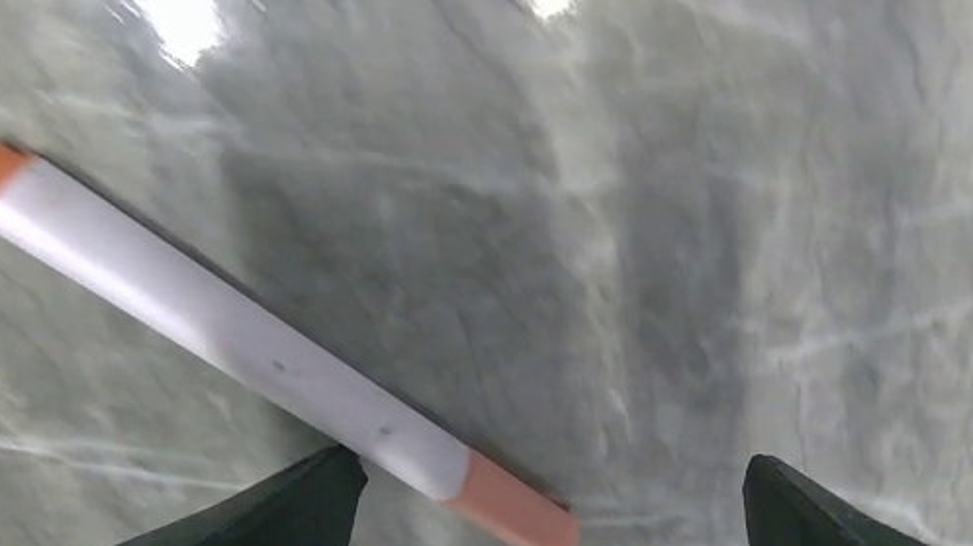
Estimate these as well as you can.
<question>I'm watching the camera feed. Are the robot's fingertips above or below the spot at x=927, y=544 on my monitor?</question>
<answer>above</answer>
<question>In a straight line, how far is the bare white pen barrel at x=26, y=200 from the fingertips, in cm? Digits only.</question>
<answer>9.5</answer>
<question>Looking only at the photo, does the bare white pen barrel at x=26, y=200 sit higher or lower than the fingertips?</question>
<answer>higher</answer>
